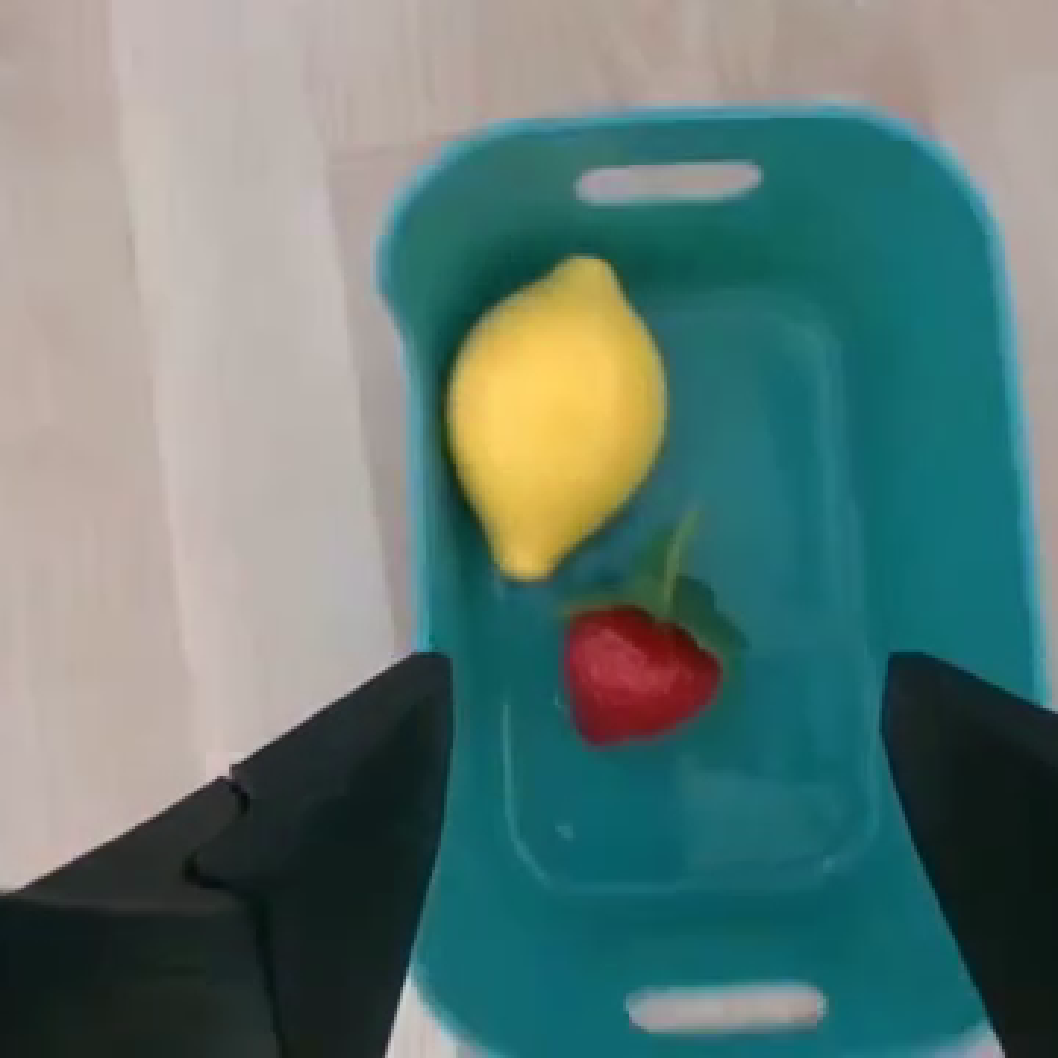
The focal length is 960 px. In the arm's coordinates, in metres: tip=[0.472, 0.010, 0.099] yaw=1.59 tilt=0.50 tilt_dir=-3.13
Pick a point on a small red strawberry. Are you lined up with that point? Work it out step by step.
Small red strawberry: at (650, 645)
Going straight down, the gripper lands at: (644, 696)
Gap right in the image ≈ 0.001 m
Gap up in the image ≈ 0.010 m
Image right, in the arm's axes = (cos(yaw), sin(yaw)) = (cos(1.59), sin(1.59)) = (-0.019, 1.000)
Image up, in the arm's axes = (-sin(yaw), cos(yaw)) = (-1.000, -0.019)
Move = gap right · image right + gap up · image up = 0.001 · (-0.019, 1.000) + 0.010 · (-1.000, -0.019) = (-0.010, 0.001) m
Goal = tip + move = (0.472, 0.010) + (-0.010, 0.001) = (0.462, 0.011) m
Distance to move = √((-0.010)² + 0.001²) = 0.010 m
Lined up (within 0.02 m)? 0.010 < 0.02, so yes
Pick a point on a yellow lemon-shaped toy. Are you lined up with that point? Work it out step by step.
Yellow lemon-shaped toy: at (559, 377)
Going straight down, the gripper lands at: (644, 696)
Gap right in the image ≈ -0.016 m
Gap up in the image ≈ 0.058 m
Image right, in the arm's axes = (cos(yaw), sin(yaw)) = (cos(1.59), sin(1.59)) = (-0.019, 1.000)
Image up, in the arm's axes = (-sin(yaw), cos(yaw)) = (-1.000, -0.019)
Move = gap right · image right + gap up · image up = -0.016 · (-0.019, 1.000) + 0.058 · (-1.000, -0.019) = (-0.058, -0.017) m
Goal = tip + move = (0.472, 0.010) + (-0.058, -0.017) = (0.414, -0.007) m
Distance to move = √((-0.058)² + (-0.017)²) = 0.060 m
Lined up (within 0.02 m)? 0.060 ≥ 0.02, so no
